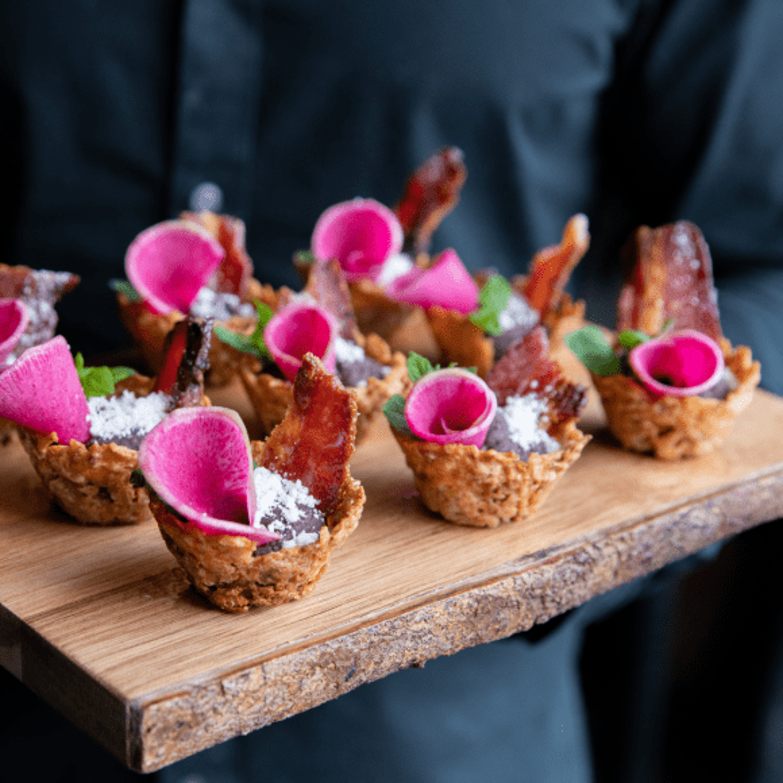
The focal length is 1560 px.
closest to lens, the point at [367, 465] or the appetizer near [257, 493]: The appetizer near [257, 493]
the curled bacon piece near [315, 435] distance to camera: 36.1 cm
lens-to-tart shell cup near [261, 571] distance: 34.6 cm
